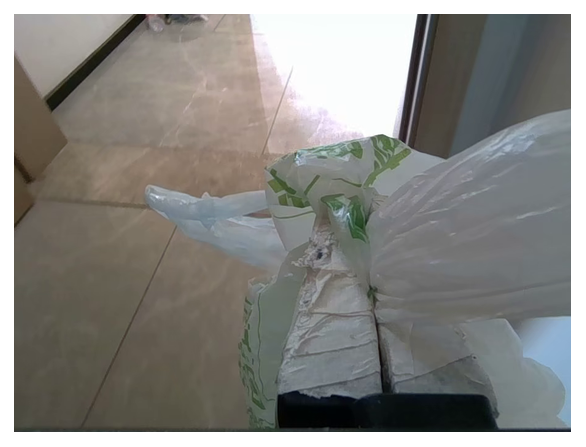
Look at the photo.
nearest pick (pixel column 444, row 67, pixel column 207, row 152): pixel column 444, row 67
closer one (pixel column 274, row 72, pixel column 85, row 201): pixel column 85, row 201
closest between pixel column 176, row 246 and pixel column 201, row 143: pixel column 176, row 246
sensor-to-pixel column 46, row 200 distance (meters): 1.118
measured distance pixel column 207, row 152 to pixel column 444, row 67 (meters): 0.764
